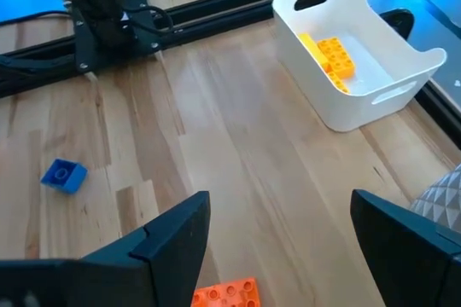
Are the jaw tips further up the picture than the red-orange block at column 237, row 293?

Yes.

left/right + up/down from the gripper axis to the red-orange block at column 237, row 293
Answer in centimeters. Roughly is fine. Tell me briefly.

Move the gripper 3cm to the left and 15cm down.

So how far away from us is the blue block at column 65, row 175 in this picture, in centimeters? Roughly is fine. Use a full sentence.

The distance between the lens and the blue block at column 65, row 175 is 32cm.

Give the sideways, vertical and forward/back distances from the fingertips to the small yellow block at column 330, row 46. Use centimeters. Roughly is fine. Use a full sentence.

To land the fingertips on the small yellow block at column 330, row 46, translate the gripper 10cm to the right, 6cm up and 33cm forward.

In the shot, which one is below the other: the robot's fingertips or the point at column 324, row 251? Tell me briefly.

The point at column 324, row 251 appears below the robot's fingertips in the shot.

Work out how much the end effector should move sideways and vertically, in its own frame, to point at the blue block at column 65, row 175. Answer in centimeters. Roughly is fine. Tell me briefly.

Move 23cm to the left and 8cm down.

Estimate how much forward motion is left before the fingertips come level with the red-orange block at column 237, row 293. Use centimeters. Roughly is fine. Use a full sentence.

Moving straight along its axis, the tool tip reaches the level of the red-orange block at column 237, row 293 after 10cm.

